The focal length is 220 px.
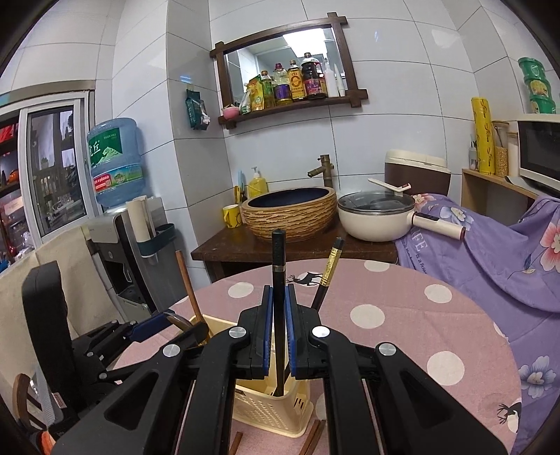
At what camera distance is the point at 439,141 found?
772 mm

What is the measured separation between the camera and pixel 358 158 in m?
0.95

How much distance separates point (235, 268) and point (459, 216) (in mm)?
887

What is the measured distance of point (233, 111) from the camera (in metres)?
0.94

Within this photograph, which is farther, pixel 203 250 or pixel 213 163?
pixel 213 163

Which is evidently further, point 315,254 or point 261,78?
point 261,78

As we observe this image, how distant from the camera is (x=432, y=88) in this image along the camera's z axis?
2.198 feet

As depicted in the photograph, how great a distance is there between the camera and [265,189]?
44.15 inches

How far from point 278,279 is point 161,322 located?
0.15 meters

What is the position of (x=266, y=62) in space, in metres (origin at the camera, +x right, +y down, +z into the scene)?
(-0.070, -0.937, 0.883)

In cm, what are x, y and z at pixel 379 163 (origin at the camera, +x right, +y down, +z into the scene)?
(48.4, -35.0, 92.8)

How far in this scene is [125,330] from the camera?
0.15 m

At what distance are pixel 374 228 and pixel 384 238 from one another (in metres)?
0.06

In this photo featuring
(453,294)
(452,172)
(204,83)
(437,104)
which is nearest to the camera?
(453,294)

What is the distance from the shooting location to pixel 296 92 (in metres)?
0.83

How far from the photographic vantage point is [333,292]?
1.561 feet

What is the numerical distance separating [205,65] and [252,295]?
120.6cm

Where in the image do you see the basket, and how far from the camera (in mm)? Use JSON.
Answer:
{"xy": [266, 410], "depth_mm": 150}
